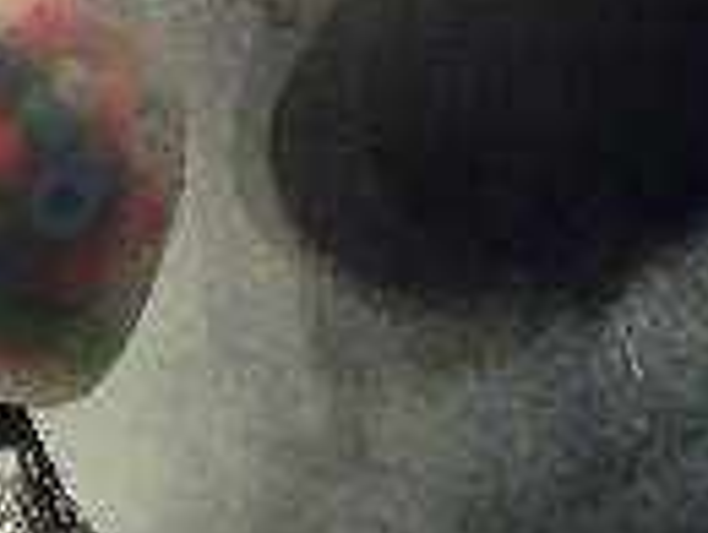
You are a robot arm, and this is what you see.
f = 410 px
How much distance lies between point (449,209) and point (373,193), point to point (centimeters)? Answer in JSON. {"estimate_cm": 1.8}
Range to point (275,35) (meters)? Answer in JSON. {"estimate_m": 0.101}
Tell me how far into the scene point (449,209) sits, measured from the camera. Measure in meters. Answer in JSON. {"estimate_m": 0.081}
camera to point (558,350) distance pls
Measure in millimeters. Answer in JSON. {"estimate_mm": 75}
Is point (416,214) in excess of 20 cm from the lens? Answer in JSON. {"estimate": false}
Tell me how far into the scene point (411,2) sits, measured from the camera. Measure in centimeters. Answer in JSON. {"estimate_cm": 7.5}
